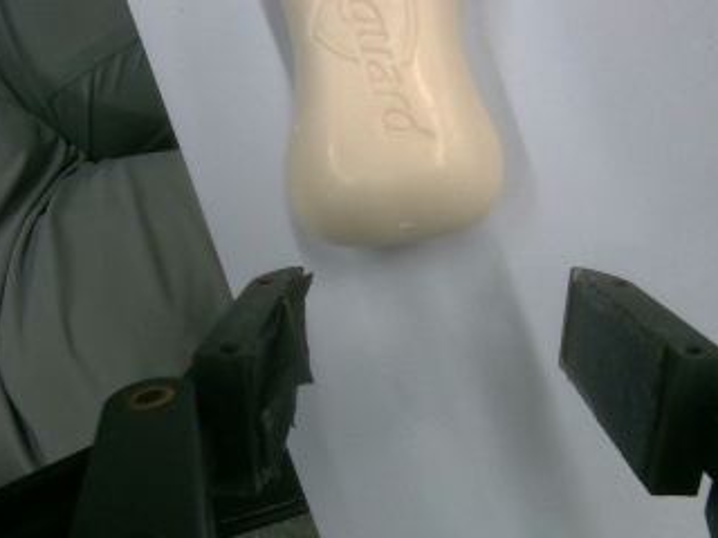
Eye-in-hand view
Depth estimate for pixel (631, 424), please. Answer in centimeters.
From where the picture was taken, pixel (631, 424) is about 7.2 cm away.
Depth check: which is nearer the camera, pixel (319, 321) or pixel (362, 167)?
Of the two, pixel (319, 321) and pixel (362, 167), the one nearest the camera is pixel (362, 167).
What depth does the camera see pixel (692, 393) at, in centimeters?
In camera coordinates, pixel (692, 393) has a depth of 6.3 cm.
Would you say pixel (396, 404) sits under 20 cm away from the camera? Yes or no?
yes
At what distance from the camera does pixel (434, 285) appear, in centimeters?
Measured from the camera, pixel (434, 285) is 13.4 cm away.
